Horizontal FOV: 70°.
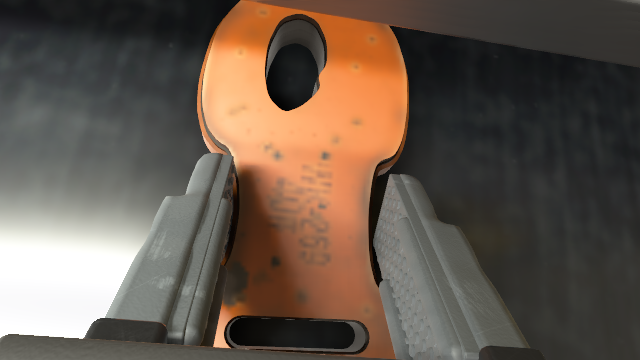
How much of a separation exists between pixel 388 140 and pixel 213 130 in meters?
0.063

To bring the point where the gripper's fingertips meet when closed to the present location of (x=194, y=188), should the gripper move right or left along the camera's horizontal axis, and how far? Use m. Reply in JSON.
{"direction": "left", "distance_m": 0.030}

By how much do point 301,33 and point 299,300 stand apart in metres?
0.108

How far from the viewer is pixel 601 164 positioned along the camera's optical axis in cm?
19.9

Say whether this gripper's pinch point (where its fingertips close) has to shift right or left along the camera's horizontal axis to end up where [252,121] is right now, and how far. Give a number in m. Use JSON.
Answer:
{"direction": "left", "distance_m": 0.020}

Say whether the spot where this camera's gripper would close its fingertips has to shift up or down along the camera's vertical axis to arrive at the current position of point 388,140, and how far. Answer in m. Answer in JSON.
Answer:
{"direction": "up", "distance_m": 0.021}

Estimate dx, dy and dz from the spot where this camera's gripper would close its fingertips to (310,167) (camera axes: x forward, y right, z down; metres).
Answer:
(0.006, 0.001, -0.011)

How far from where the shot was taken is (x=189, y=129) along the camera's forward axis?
17.7 centimetres

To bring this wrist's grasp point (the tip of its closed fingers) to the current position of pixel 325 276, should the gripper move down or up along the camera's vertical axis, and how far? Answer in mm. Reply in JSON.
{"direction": "down", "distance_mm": 25}

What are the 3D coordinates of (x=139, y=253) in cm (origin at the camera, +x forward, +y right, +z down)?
(9.5, -3.8, 1.5)

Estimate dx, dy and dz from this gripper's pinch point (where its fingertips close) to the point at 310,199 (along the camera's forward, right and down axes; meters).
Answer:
(0.002, 0.001, 0.000)

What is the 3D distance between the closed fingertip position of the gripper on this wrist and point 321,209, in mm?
6

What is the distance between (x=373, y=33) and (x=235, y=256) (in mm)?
101

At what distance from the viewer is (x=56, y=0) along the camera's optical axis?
18.5 centimetres

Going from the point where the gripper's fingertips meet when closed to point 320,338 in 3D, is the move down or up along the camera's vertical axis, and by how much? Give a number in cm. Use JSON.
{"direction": "down", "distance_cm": 4.9}

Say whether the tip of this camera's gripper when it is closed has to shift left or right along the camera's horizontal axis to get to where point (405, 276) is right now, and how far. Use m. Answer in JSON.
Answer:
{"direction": "right", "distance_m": 0.027}

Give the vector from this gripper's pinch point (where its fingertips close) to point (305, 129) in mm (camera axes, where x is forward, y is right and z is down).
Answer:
(10, -1, -25)

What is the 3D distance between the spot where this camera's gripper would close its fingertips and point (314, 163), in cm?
1.4

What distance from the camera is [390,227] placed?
139 mm

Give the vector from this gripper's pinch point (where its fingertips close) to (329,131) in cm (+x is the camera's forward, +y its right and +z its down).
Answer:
(1.1, 0.8, -2.5)
